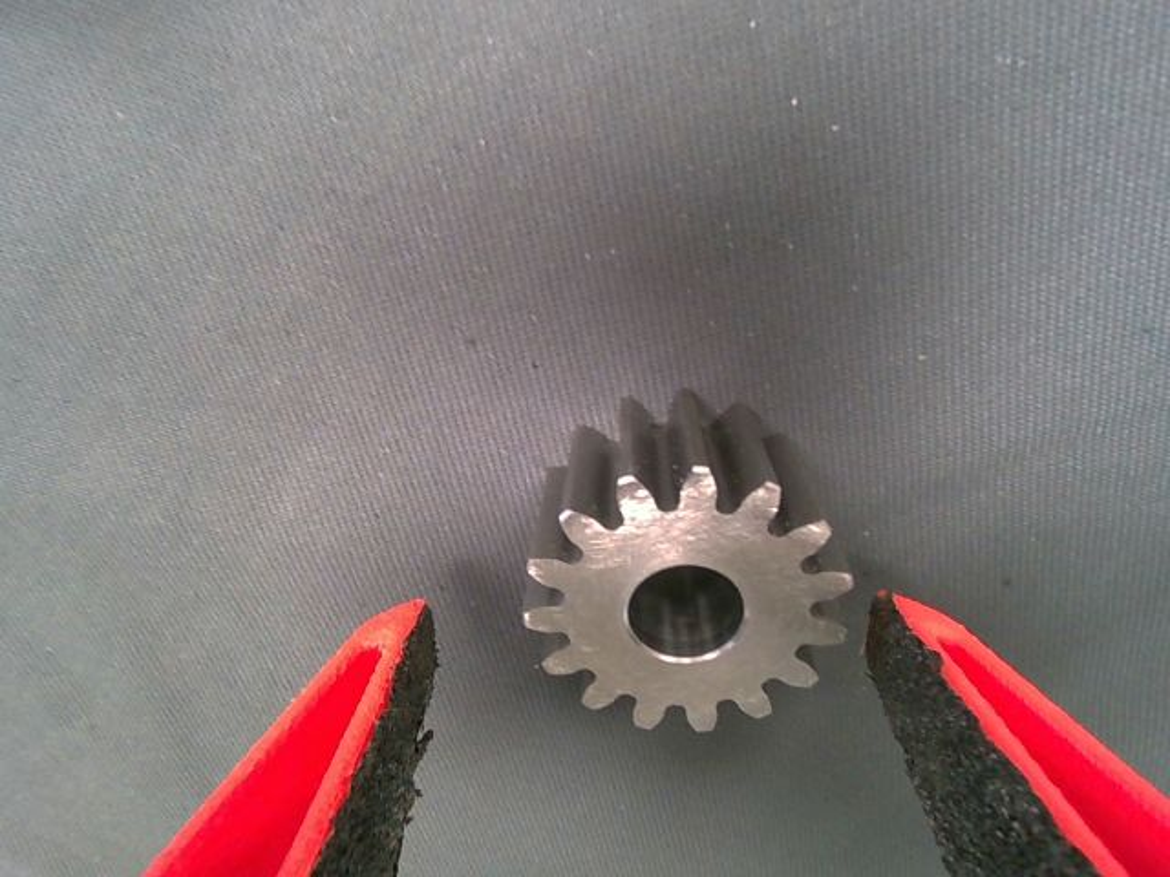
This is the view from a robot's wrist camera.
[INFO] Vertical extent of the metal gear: 2.5 centimetres.
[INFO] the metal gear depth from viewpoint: 8.7 centimetres.
